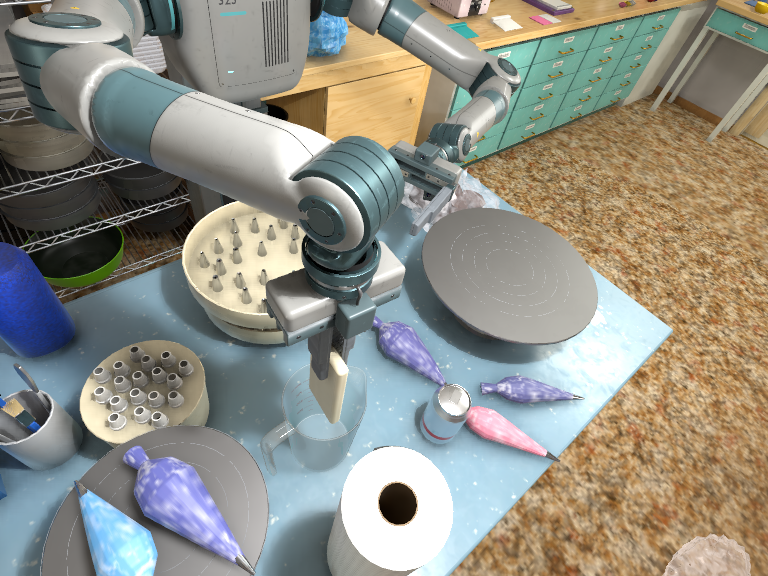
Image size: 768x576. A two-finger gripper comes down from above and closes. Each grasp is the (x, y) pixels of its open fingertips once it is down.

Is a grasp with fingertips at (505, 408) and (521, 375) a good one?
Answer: Yes

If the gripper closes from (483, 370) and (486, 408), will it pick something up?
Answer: No

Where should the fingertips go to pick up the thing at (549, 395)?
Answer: [[535, 377], [542, 415]]

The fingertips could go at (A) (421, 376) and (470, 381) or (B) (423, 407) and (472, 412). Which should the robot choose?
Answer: B

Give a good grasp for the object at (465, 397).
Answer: [[426, 394], [471, 425]]

